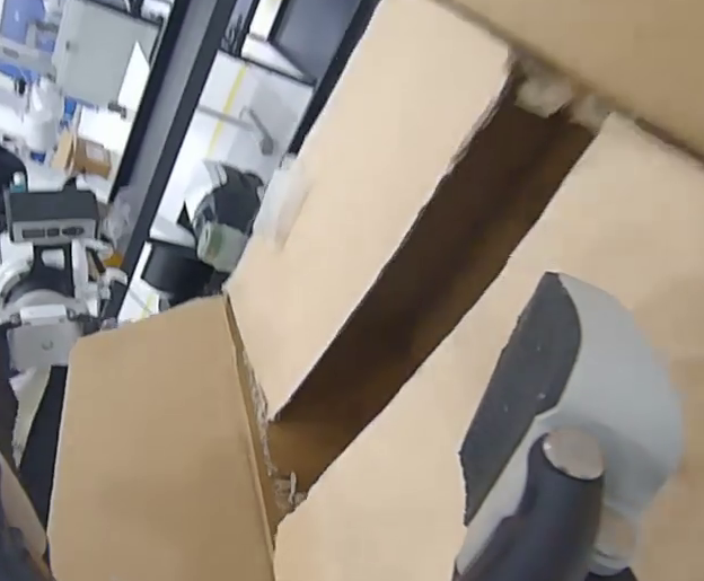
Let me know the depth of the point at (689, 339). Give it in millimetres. ~139 mm
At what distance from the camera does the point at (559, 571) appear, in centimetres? ~7 cm
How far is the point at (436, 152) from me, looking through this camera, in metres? ~0.23 m
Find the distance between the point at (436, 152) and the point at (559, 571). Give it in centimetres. ~18 cm
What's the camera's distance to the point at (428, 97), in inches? ~9 in
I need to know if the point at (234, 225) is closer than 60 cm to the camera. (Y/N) N
